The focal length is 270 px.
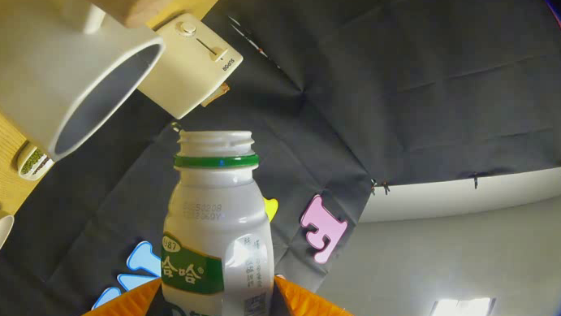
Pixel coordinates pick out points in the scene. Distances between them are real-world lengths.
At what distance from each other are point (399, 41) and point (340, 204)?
108.8 centimetres

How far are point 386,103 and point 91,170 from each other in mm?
1269

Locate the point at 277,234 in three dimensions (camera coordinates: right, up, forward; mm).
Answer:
(-5, -399, 1181)

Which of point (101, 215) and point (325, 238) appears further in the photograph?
point (325, 238)

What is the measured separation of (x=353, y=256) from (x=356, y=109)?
72.84 inches

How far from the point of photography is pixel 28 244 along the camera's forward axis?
0.453 m

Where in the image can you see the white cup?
(45, 55)

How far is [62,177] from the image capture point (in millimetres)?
582

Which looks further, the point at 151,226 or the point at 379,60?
the point at 379,60

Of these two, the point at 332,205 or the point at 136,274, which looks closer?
the point at 136,274

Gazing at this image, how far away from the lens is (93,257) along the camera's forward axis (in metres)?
0.598

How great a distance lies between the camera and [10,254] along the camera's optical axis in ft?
1.319

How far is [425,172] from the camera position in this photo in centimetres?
153.6

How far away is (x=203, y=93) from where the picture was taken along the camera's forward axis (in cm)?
49.9

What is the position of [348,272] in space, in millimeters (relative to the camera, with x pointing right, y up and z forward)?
(719, -1239, 2322)

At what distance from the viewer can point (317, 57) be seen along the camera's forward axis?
1.114 metres

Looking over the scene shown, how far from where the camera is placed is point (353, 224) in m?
1.662

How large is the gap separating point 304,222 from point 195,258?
4.196 feet

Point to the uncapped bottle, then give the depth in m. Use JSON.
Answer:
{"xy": [217, 254], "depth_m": 0.095}
